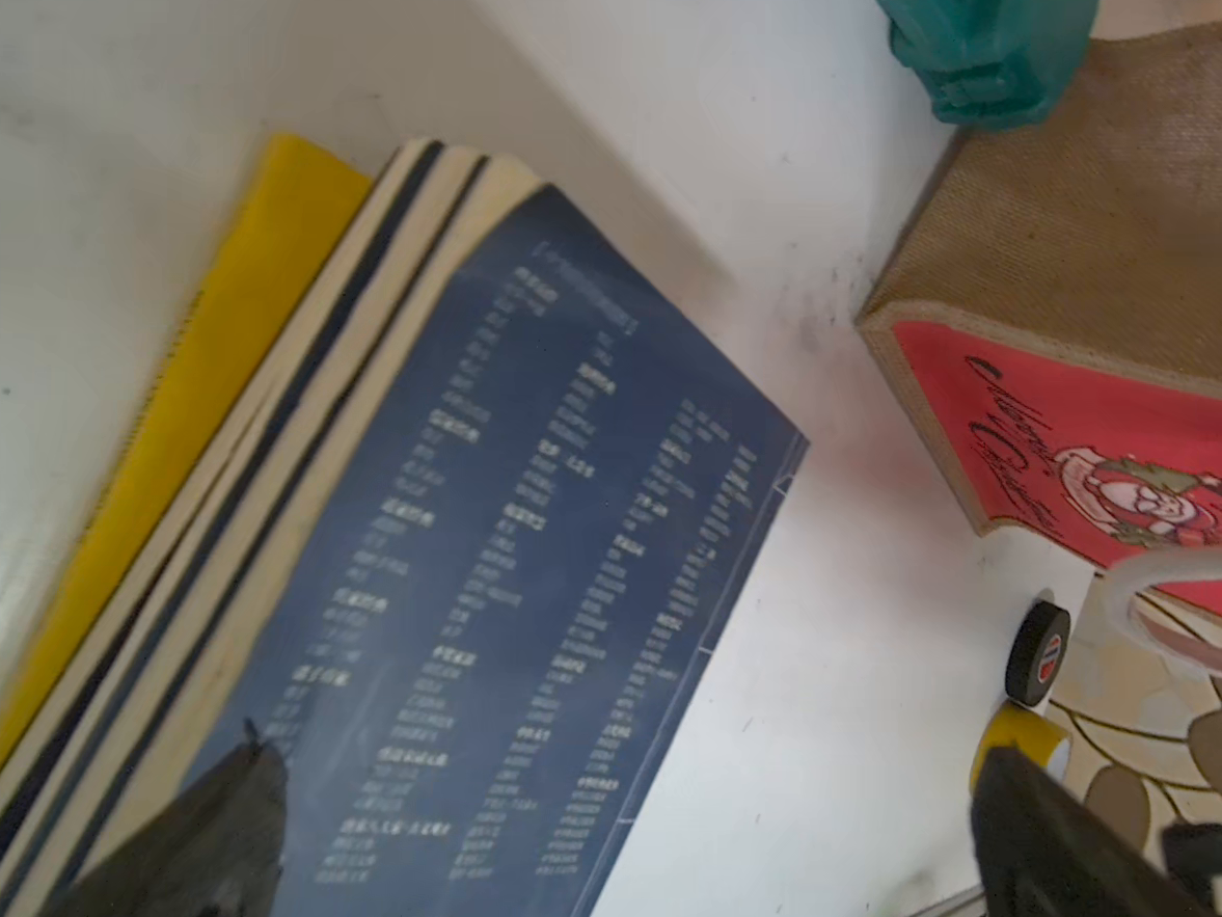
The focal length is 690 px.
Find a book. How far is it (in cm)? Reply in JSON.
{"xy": [441, 588], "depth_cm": 12.9}
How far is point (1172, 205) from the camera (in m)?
0.298
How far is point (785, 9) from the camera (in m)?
0.260
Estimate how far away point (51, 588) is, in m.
0.155
